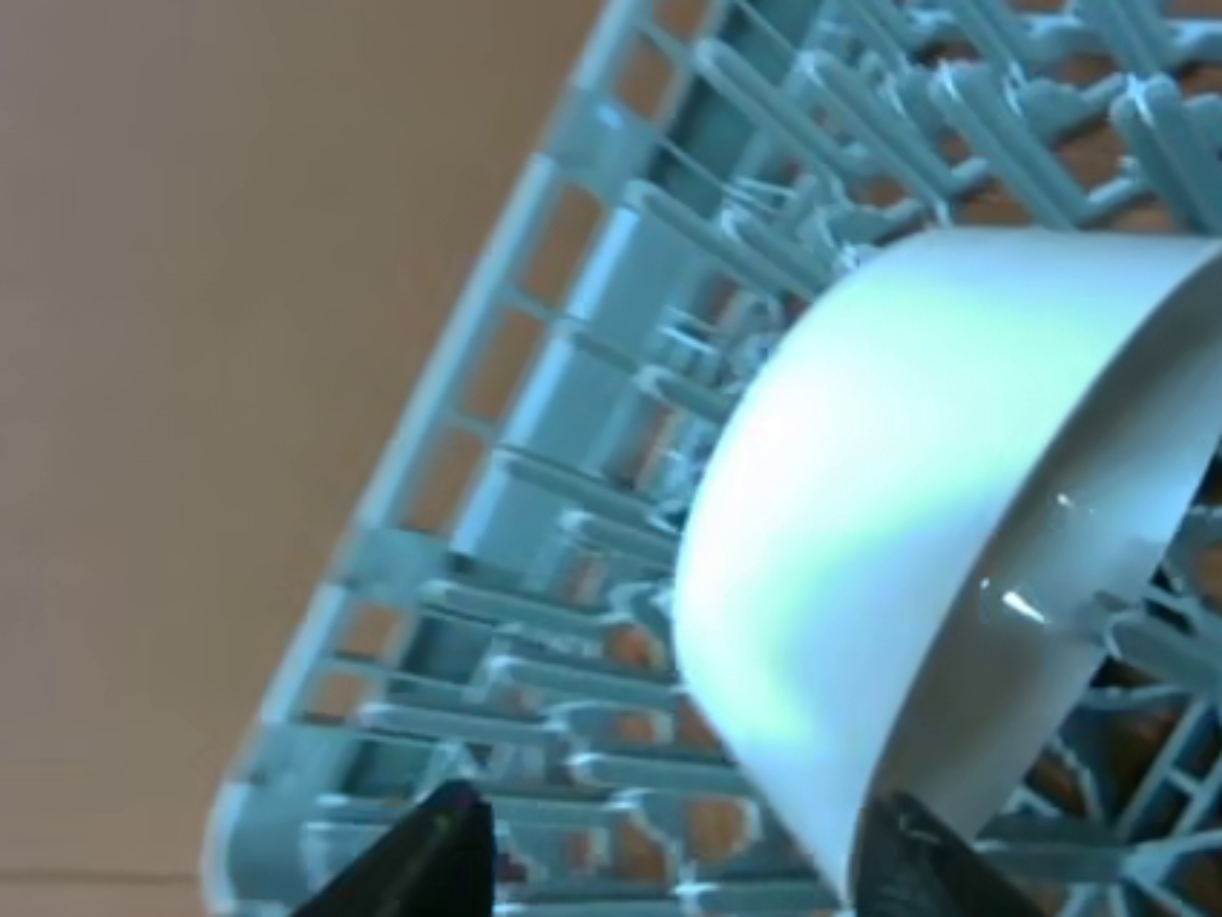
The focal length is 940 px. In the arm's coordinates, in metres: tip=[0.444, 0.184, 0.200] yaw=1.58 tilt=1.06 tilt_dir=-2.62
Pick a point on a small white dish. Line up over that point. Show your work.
Small white dish: pixel (973, 435)
Going straight down, the gripper lands at: (1168, 874)
Error right in the picture ≈ 0.027 m, after correcting for the viewing angle (in raw pixels, the point is left of the landing spot)
Error up in the picture ≈ 0.045 m
Picture right, in the arm's axes = (cos(yaw), sin(yaw)) = (cos(1.58), sin(1.58)) = (-0.009, 1.000)
Picture up, in the arm's axes = (-sin(yaw), cos(yaw)) = (-1.000, -0.009)
Move = error right × picture right + error up × picture up = 0.027 × (-0.009, 1.000) + 0.045 × (-1.000, -0.009) = (-0.045, 0.027) m
Target = tip + move = (0.444, 0.184) + (-0.045, 0.027) = (0.399, 0.211) m
Length of the move = √((-0.045)² + 0.027²) = 0.052 m
Lined up already (within 0.02 m)? 0.052 ≥ 0.02, so no
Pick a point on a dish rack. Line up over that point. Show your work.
Dish rack: pixel (786, 125)
Going straight down, the gripper lands at: (1168, 874)
Error right in the picture ≈ -0.075 m
Error up in the picture ≈ 0.257 m
Picture right, in the arm's axes = (cos(yaw), sin(yaw)) = (cos(1.58), sin(1.58)) = (-0.009, 1.000)
Picture up, in the arm's axes = (-sin(yaw), cos(yaw)) = (-1.000, -0.009)
Move = error right × picture right + error up × picture up = -0.075 × (-0.009, 1.000) + 0.257 × (-1.000, -0.009) = (-0.256, -0.077) m
Target = tip + move = (0.444, 0.184) + (-0.256, -0.077) = (0.188, 0.107) m
Length of the move = √((-0.256)² + (-0.077)²) = 0.267 m
Lined up already (within 0.02 m)? 0.267 ≥ 0.02, so no
